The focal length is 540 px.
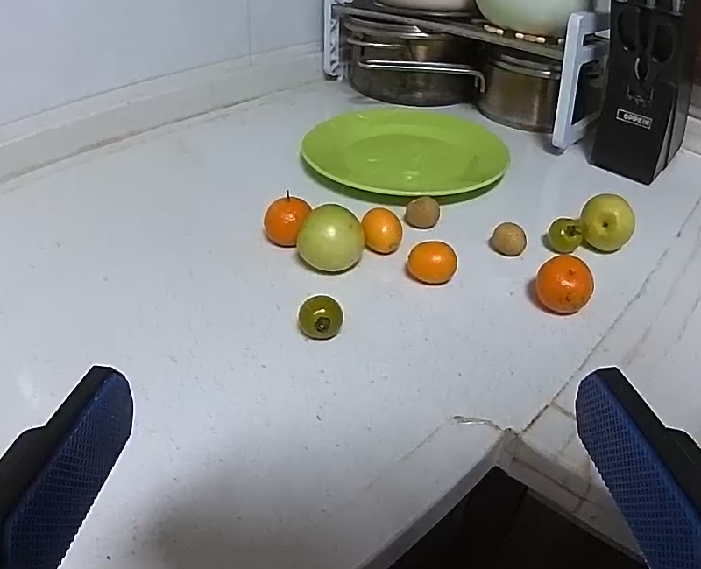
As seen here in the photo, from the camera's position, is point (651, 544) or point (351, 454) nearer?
point (651, 544)

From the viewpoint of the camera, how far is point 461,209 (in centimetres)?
48.8

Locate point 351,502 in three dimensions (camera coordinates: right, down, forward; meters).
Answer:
(0.001, 0.111, 0.258)

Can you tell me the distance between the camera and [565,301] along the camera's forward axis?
35.6 centimetres

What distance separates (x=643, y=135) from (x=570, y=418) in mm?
380

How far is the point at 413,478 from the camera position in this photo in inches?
10.59

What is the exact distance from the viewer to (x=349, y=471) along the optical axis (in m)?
0.273

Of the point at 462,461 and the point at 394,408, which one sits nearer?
the point at 462,461

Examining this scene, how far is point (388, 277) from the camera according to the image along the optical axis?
407 millimetres

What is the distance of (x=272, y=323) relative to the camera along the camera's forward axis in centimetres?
36.3

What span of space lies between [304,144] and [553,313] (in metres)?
0.315

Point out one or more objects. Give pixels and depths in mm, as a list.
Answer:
- white counter (28, 325): 350 mm
- knife block (641, 128): 515 mm
- green plate (405, 154): 575 mm

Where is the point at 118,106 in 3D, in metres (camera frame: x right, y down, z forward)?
(-0.290, -0.215, 0.600)

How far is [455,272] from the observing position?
1.348ft

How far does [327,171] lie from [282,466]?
0.311m

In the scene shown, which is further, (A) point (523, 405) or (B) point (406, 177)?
(B) point (406, 177)

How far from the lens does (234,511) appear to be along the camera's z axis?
0.823 ft

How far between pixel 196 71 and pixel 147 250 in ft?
1.164
